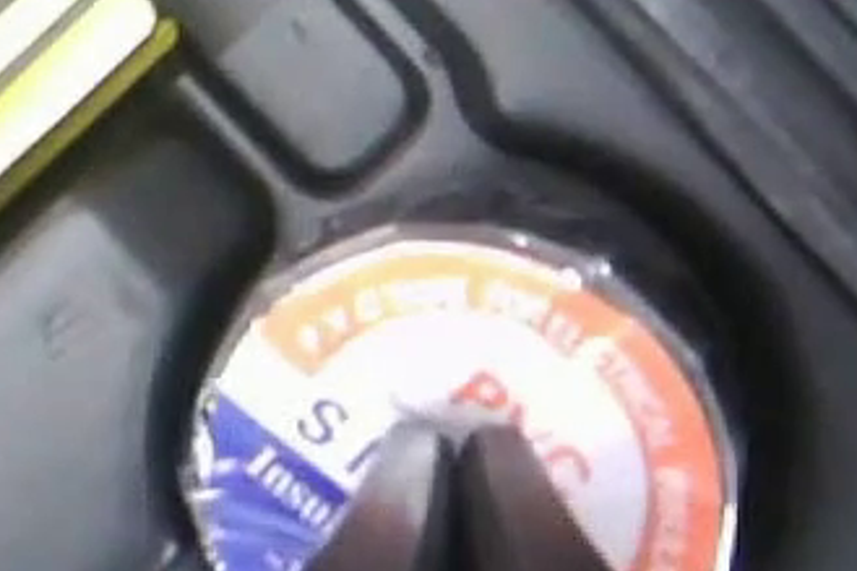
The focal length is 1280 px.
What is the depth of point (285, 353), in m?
0.120
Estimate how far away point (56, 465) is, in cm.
12.9
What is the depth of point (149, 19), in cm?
12.8
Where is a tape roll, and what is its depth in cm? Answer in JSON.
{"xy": [459, 316], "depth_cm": 11.6}
